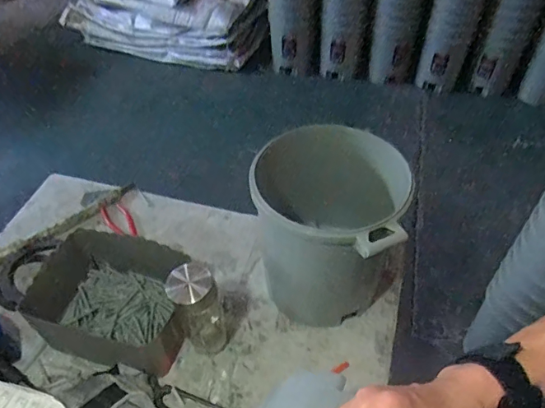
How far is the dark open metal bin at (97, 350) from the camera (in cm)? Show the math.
Edge pixels: (27, 289), (185, 337)
True span ≈ 28.4 cm
Apparent span = √((185 − 27)² + (337 − 289)²) = 165 px
Focal length ≈ 470 px
Depth = focal length × true span ÷ apparent span = 470 × 28.4 ÷ 165 = 80.9 cm
